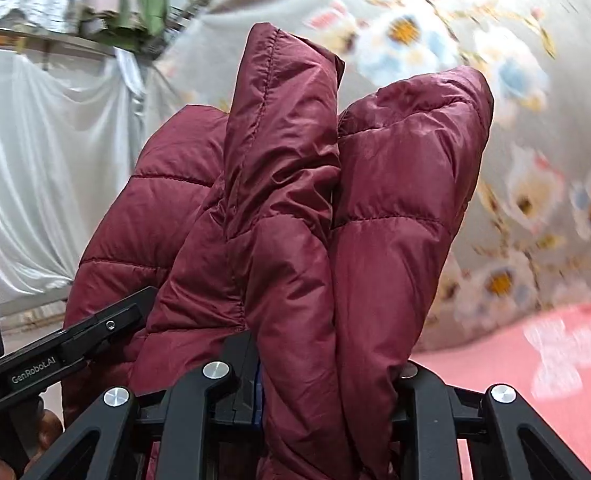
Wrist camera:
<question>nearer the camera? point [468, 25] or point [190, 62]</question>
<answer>point [468, 25]</answer>
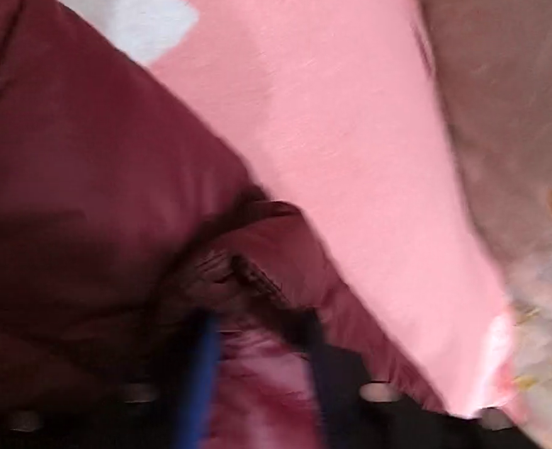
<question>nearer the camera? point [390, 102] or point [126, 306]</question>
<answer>point [126, 306]</answer>
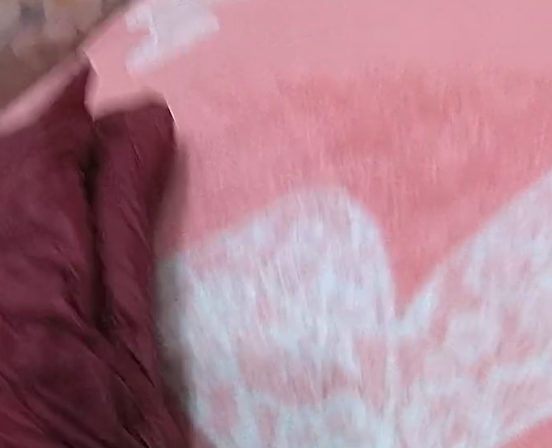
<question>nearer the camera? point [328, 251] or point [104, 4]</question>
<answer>point [328, 251]</answer>
